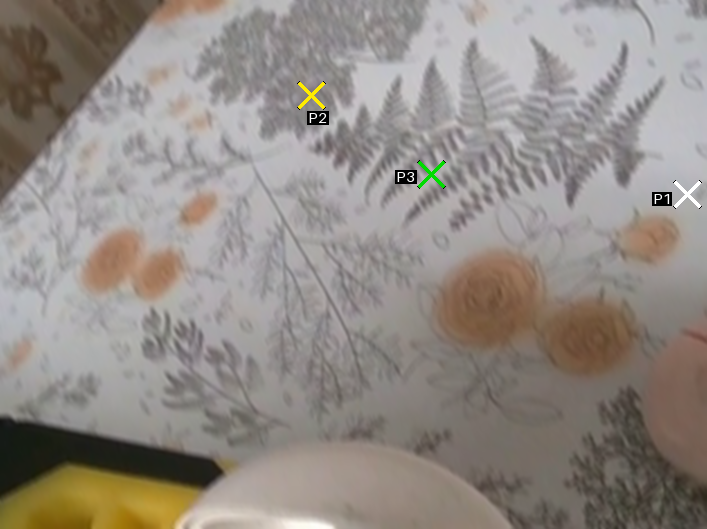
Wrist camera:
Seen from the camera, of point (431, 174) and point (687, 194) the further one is point (431, 174).
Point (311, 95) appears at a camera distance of 441 mm.
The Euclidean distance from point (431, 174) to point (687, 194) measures 105 mm.
